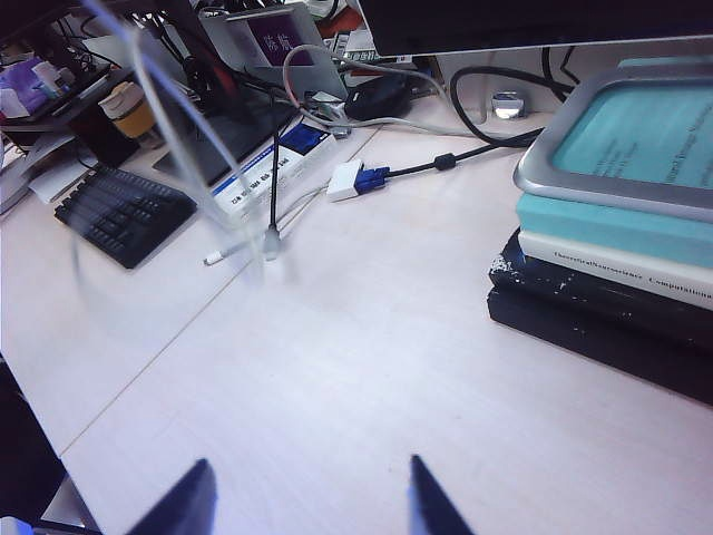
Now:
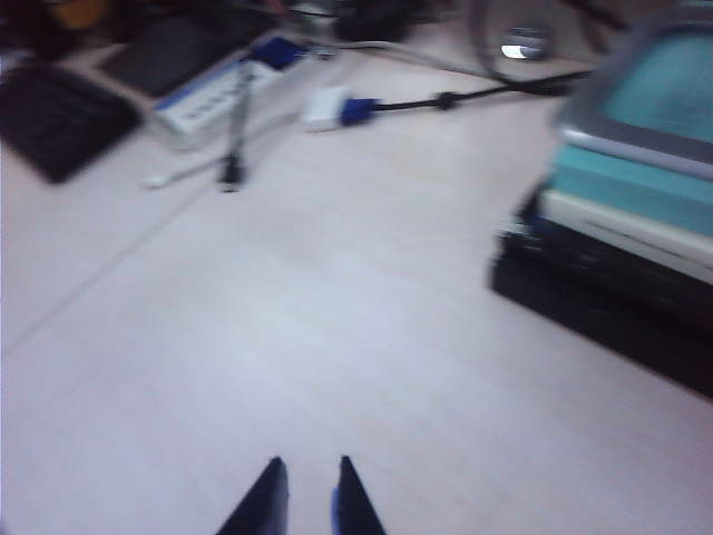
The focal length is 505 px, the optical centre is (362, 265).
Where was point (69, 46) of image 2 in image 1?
[130, 150]
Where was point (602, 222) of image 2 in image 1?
[566, 253]
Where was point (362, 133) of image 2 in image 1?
[379, 197]
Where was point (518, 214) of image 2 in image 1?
[500, 253]
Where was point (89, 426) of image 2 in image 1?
[174, 465]
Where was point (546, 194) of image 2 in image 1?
[519, 234]
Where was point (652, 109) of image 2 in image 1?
[593, 159]
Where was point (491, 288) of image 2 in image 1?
[489, 318]
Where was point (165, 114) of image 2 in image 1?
[215, 200]
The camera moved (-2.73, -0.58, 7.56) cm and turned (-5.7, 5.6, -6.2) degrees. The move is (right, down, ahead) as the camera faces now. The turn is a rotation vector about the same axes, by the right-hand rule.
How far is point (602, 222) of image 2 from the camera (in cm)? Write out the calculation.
In image 1: (566, 253)
Lens distortion: small
Corrected for the turn = (566, 253) rotated by (5.7, -5.6, 6.2) degrees = (514, 223)
Shift in x = 514 - 602 = -88 px
Pixels from centre = 514 - 362 = 152 px
Depth = (focal length * move right - pixels from centre * move ahead) / shift = (505 * (-2.73) - 152 * 7.56) / (-88) = (-1378.65 - 1149.12) / (-88) = -2527.77 / (-88) = 28.7 cm
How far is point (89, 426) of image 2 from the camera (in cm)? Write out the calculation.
In image 1: (174, 465)
Lens distortion: small
Corrected for the turn = (174, 465) rotated by (5.7, -5.6, 6.2) degrees = (104, 392)
Shift in y = 392 - 426 = -34 px
Pixels from centre = 392 - 265 = 127 px
Depth = (focal length * move down - pixels from centre * move ahead) / shift = (505 * (-0.58) - 127 * 7.56) / (-34) = (-292.9 - 960.12) / (-34) = -1253.02 / (-34) = 36.9 cm
